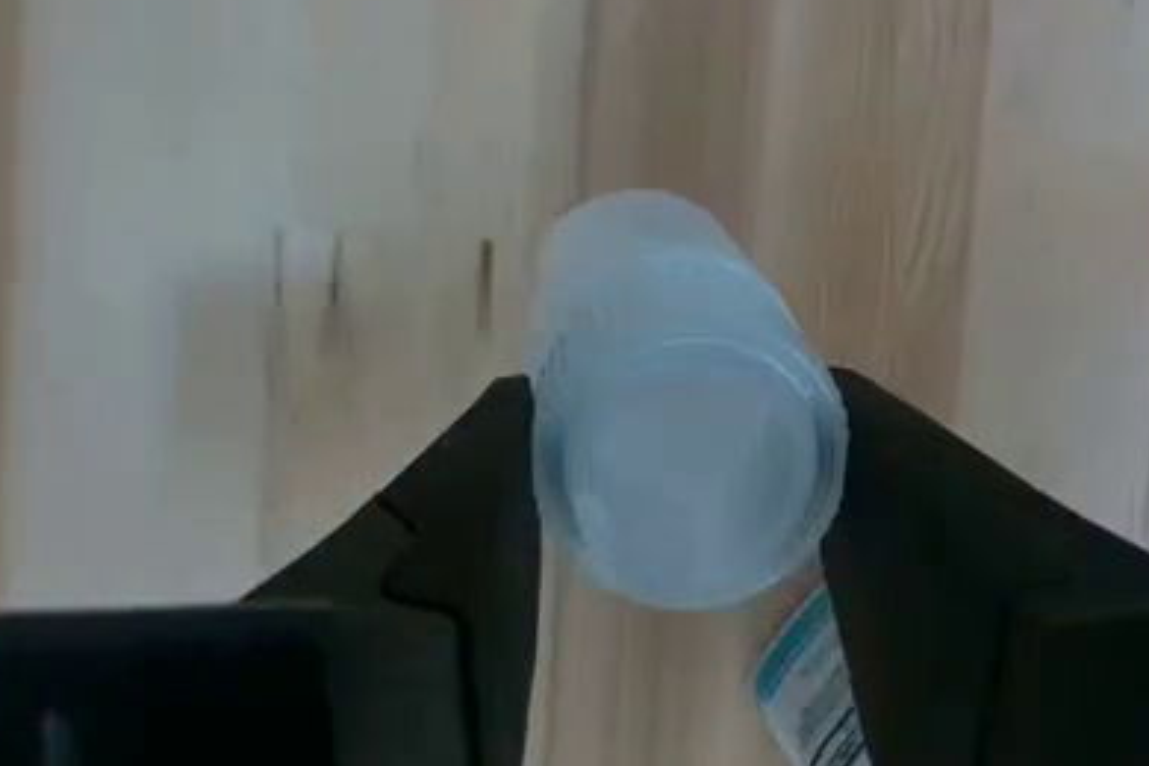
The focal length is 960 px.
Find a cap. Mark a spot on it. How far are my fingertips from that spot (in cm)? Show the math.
Where the fingertips would meet: pixel (666, 424), depth ≈ 11.0 cm
Cap: pixel (679, 440), depth ≈ 9.6 cm
Ahead = object depth − fingertip depth = 9.6 − 11.0 = -1.4 cm
Right of the fingertips ≈ 0.0 cm
Down from the fingertips ≈ -0.1 cm
Straight-line distance = √(ahead² + right² + down²) = √((-1.4)² + 0.0² + (-0.1)²) = 1.4 cm
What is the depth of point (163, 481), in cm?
16.9
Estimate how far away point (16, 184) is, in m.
0.16
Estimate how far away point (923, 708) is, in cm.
7.3
